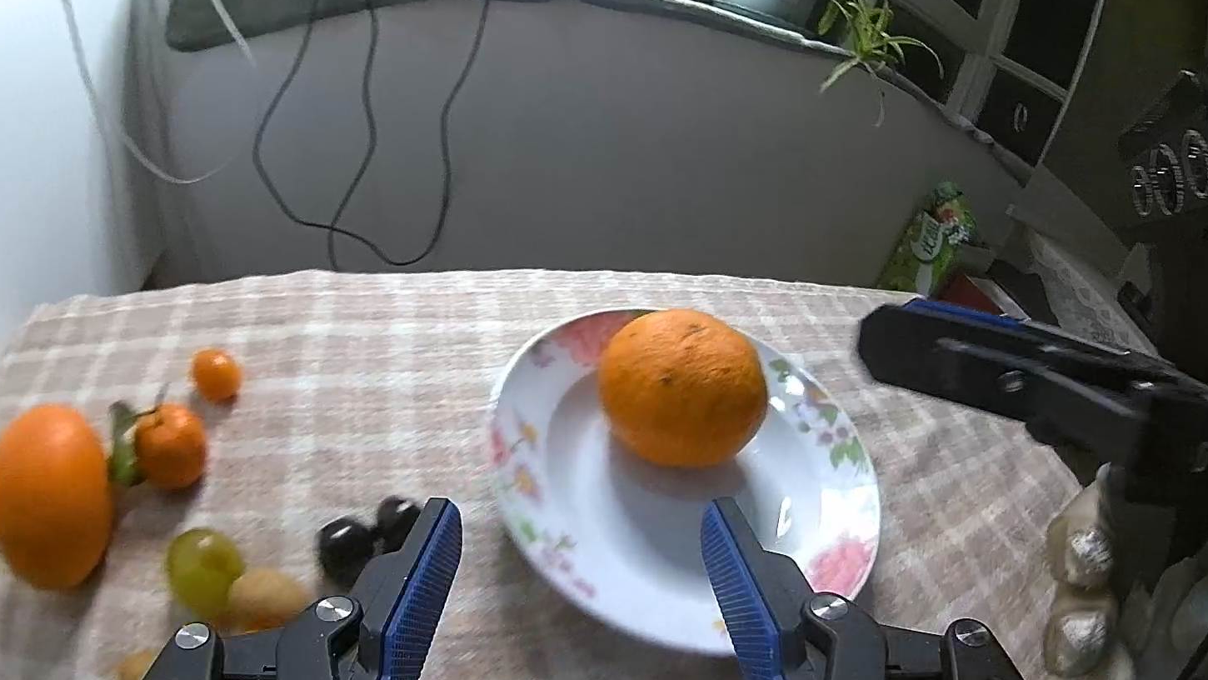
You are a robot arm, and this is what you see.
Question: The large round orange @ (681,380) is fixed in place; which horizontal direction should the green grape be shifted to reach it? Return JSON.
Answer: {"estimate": "right"}

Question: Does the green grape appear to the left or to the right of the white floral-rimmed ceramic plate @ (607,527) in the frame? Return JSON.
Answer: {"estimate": "left"}

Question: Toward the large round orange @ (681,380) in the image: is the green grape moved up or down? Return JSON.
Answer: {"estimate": "up"}

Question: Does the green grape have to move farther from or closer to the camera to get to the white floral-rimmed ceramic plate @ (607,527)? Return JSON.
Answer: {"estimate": "farther"}

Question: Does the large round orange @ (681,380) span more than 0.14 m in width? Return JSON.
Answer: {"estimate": false}

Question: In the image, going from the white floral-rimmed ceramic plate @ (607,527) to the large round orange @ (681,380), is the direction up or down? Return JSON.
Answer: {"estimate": "up"}

